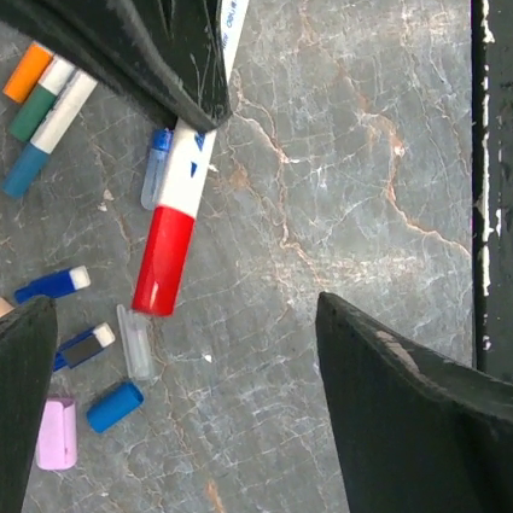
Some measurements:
How wide does the red cap at pixel 167,245 measure? Tell me briefly. Answer: 0.011 metres, roughly.
Give the true size of the red cap at pixel 167,245 along its longest axis. Tell me briefly. Answer: 0.030 metres.
Which is farther from the spot the photo was taken from, the pink cap at pixel 57,432 or the red cap at pixel 167,245? Tell me briefly. Answer: The pink cap is further away.
Work out how far the blue cap at pixel 124,400 is from the camera's viewpoint. Tell me briefly. Answer: 0.296 metres.
